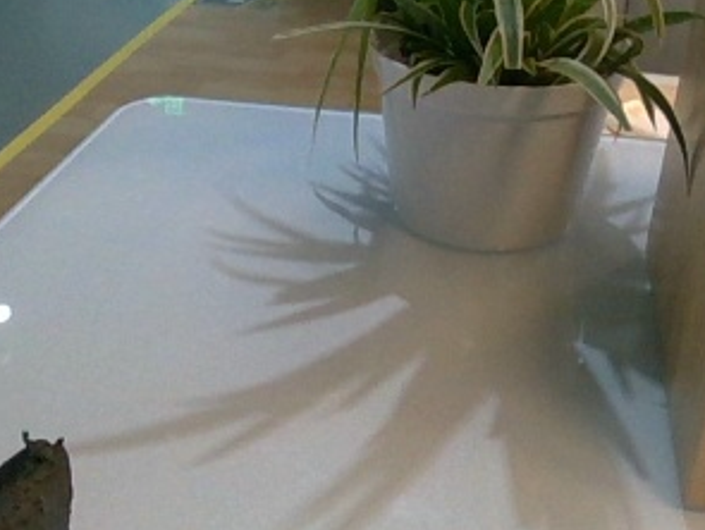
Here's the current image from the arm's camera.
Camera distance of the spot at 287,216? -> 73.2 cm
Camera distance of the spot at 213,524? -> 45.9 cm
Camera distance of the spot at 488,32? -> 59.4 cm
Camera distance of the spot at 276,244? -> 69.6 cm
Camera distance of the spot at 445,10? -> 60.3 cm
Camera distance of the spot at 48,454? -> 9.5 cm
